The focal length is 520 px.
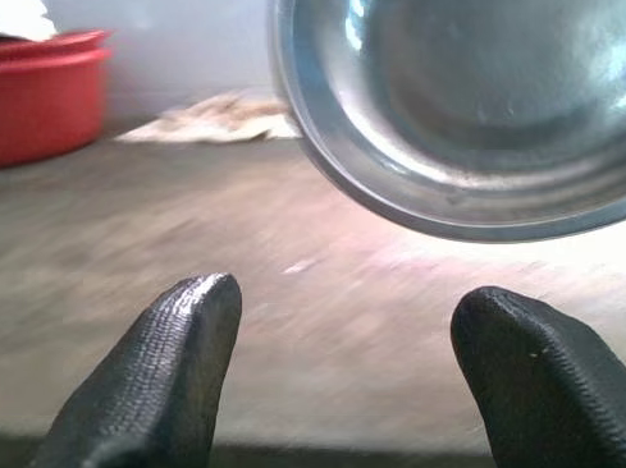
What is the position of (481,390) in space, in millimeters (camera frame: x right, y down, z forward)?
(30, 28, 91)

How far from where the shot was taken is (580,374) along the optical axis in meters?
0.065

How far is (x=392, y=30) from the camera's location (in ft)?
0.610

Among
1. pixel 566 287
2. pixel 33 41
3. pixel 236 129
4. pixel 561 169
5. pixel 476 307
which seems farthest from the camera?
pixel 236 129

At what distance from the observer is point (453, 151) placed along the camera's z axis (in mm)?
178

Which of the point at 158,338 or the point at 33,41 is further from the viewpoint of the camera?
the point at 33,41

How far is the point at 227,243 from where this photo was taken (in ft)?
1.093

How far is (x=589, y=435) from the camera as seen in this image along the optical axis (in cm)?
6.0

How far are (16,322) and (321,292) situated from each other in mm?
155

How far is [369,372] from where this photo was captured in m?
0.208

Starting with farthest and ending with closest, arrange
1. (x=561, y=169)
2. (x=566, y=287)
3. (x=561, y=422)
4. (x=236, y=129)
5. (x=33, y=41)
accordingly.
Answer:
(x=236, y=129), (x=33, y=41), (x=566, y=287), (x=561, y=169), (x=561, y=422)

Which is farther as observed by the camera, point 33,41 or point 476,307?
point 33,41

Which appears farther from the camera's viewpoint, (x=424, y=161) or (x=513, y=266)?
(x=513, y=266)

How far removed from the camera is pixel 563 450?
2.54 inches

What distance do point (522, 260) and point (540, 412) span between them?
23.9 cm

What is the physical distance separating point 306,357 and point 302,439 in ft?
0.143

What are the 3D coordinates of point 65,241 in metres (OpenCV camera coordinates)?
(-0.168, 0.005, 0.351)

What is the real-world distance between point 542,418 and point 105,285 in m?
0.263

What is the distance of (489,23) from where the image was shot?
0.565ft

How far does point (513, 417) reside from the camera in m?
0.078

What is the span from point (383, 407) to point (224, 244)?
0.567ft

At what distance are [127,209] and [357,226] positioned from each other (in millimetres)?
182

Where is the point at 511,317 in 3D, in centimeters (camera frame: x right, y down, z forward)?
(3.2, 1.4, 8.3)
